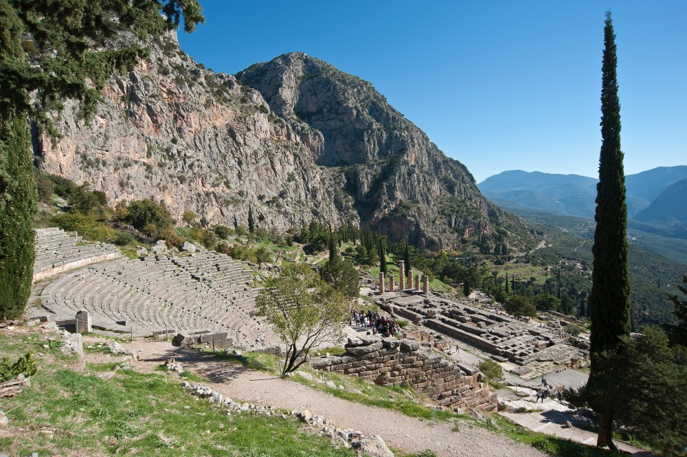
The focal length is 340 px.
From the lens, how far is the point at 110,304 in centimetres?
1883

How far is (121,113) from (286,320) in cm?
6281

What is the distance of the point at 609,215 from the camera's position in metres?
14.5

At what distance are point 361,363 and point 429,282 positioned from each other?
62826 millimetres

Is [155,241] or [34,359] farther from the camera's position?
[155,241]

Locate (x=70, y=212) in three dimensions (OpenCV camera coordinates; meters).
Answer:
(-26.85, -1.62, 33.38)

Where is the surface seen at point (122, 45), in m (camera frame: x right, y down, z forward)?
(-37.96, -31.40, 58.34)

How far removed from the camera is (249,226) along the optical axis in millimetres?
76688

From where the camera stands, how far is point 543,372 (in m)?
30.5

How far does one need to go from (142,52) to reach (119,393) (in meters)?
9.62

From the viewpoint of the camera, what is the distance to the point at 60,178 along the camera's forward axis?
137ft

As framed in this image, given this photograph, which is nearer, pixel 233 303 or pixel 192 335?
pixel 192 335

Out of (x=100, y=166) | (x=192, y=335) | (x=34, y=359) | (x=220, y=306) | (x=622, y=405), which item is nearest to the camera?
(x=34, y=359)

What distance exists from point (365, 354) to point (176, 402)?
751 centimetres

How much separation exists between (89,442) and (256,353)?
29.5 feet

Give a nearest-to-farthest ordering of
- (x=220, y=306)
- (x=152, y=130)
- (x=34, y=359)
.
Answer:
1. (x=34, y=359)
2. (x=220, y=306)
3. (x=152, y=130)

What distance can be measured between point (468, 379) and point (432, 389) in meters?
2.06

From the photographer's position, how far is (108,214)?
3831cm

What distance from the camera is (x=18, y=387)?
232 inches

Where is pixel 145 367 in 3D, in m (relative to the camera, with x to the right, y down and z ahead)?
(-6.00, 4.22, 10.32)

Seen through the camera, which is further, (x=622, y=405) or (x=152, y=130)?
(x=152, y=130)

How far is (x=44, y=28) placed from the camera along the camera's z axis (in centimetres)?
896

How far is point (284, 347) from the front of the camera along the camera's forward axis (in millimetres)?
16797
